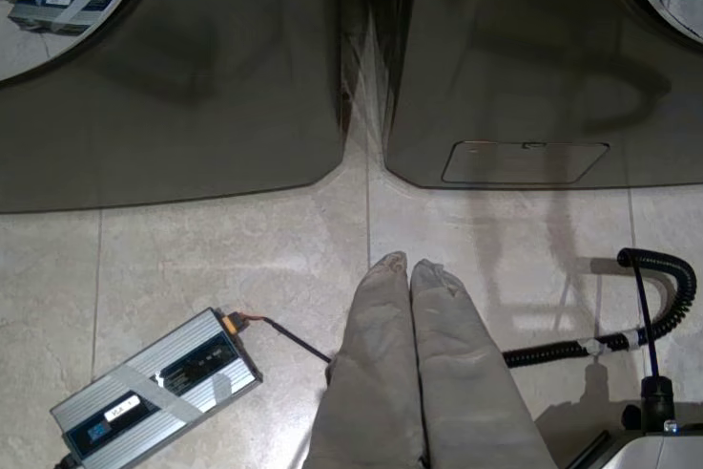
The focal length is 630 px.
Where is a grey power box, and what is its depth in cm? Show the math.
Pixel: (192, 373)
Edges: (71, 450), (239, 342)
Size in pixels = √((239 - 71)² + (450 - 342)²) = 200 px
True size ≈ 21.8 cm
Distance from the camera = focal length × true size / size in pixels = 630 × 21.8 / 200 = 68.7 cm
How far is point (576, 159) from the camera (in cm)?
67.9
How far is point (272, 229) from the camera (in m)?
0.775
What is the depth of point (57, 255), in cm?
76.9
